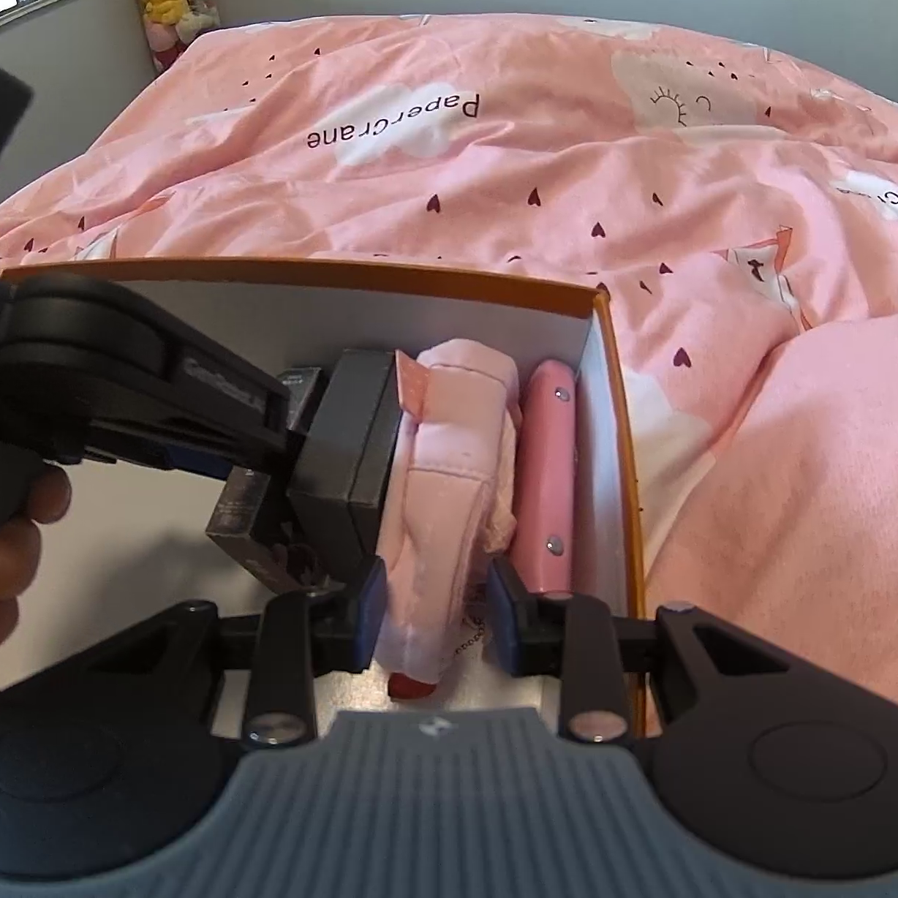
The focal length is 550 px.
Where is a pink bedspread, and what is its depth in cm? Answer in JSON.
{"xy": [810, 256], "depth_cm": 33.7}
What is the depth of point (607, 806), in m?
0.04
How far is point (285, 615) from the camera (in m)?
0.09
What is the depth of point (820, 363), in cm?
23.3
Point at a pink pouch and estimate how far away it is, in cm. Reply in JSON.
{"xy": [448, 500], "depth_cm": 17.7}
